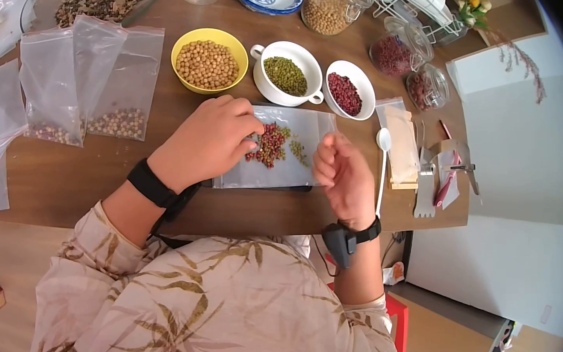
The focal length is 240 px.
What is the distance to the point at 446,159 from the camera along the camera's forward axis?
62.4 cm

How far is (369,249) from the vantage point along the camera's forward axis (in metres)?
0.354

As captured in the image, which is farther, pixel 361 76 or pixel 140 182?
pixel 361 76

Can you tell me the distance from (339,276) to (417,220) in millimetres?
356

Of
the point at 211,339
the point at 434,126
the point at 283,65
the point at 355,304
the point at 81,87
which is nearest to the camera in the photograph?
the point at 211,339

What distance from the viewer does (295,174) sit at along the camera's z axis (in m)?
0.405

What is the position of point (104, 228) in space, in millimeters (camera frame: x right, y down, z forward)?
(-216, 62, 234)

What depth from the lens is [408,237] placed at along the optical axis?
152.8cm

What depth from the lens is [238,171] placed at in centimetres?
36.1

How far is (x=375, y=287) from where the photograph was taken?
1.200ft

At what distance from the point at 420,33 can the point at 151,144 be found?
64.9cm

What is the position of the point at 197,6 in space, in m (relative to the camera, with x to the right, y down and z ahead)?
(-0.147, -0.358, 0.385)

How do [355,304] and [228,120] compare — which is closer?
[228,120]

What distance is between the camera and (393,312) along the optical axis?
77.1 centimetres

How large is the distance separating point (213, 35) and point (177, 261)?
1.190 feet

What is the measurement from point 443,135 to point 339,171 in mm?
587

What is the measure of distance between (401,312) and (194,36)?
1053 mm

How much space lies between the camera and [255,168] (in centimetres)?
37.4

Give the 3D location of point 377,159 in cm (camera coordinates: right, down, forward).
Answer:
(21.9, -4.1, 51.4)

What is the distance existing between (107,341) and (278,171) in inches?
13.13

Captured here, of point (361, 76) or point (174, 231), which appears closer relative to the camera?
point (174, 231)

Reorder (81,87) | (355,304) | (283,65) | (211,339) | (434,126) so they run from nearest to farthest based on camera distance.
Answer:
1. (211,339)
2. (81,87)
3. (355,304)
4. (283,65)
5. (434,126)

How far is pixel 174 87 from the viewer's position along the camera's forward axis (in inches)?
13.81
